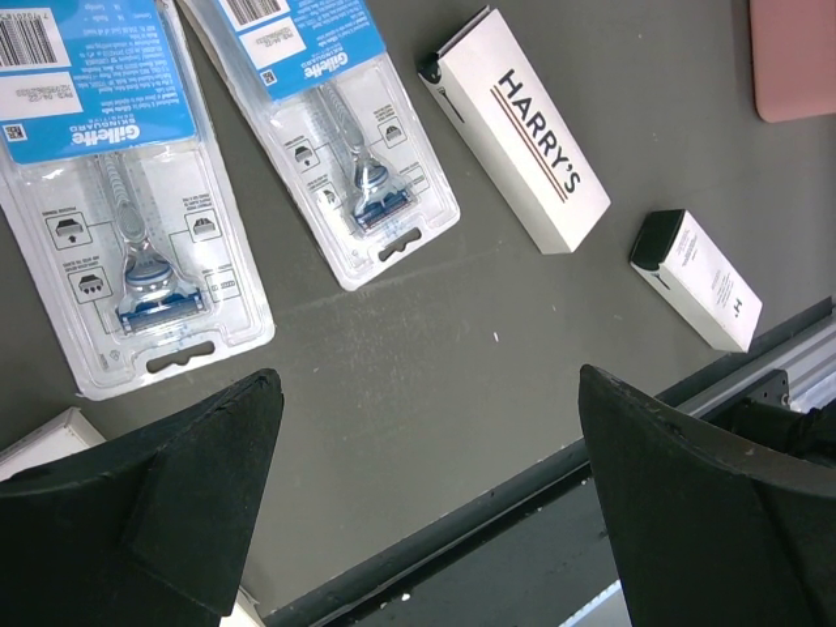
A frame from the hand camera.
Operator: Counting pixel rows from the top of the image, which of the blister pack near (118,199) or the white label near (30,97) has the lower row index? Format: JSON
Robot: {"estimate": "the white label"}
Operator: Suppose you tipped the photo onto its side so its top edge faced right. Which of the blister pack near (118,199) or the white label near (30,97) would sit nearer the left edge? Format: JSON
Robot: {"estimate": "the blister pack"}
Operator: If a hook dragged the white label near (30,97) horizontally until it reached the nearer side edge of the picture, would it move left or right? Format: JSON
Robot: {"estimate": "left"}
